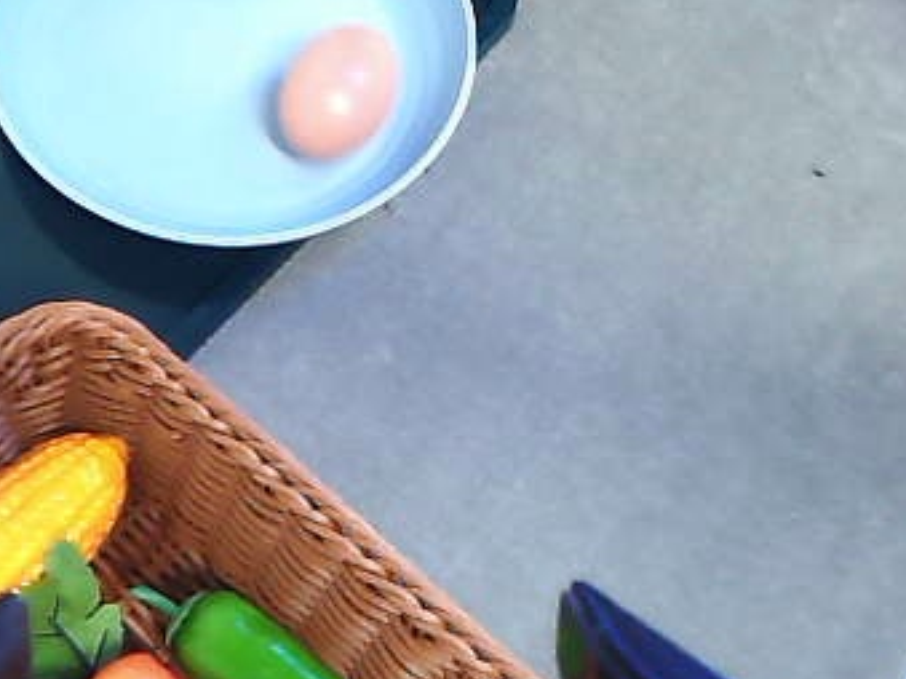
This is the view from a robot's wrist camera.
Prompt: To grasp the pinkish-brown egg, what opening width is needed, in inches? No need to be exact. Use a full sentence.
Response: The pinkish-brown egg has a width of 2 in.

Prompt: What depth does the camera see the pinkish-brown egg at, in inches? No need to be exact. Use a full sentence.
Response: The pinkish-brown egg is at a depth of 19 in.

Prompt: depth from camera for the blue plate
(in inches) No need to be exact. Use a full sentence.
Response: The blue plate sits 21 in from the camera.

